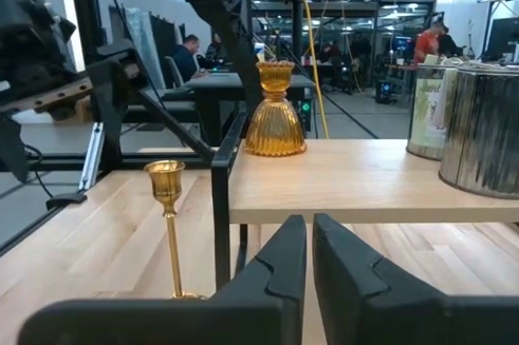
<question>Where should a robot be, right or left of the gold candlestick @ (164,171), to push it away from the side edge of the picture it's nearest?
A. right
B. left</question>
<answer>B. left</answer>
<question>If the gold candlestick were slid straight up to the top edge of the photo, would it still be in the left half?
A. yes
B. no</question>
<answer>A. yes</answer>
